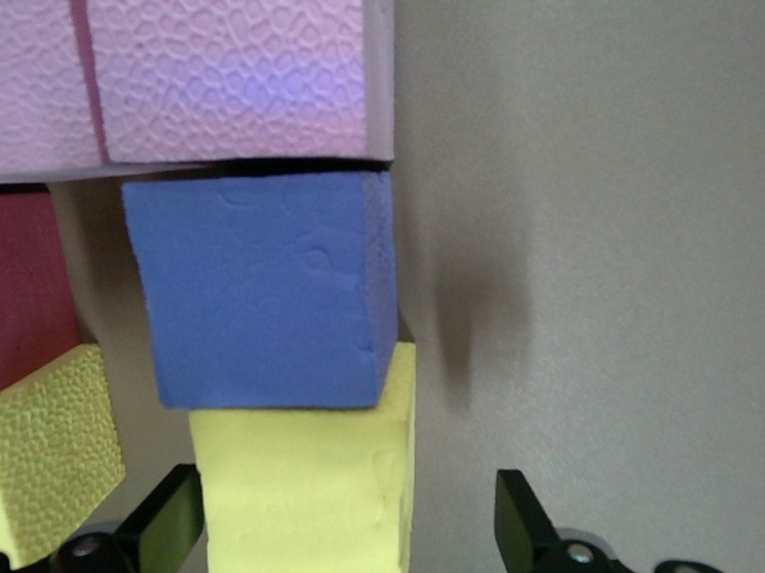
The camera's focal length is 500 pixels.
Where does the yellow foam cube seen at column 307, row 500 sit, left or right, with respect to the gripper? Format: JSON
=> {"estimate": "left"}
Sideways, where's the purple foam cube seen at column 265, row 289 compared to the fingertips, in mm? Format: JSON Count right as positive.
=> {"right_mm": -18}
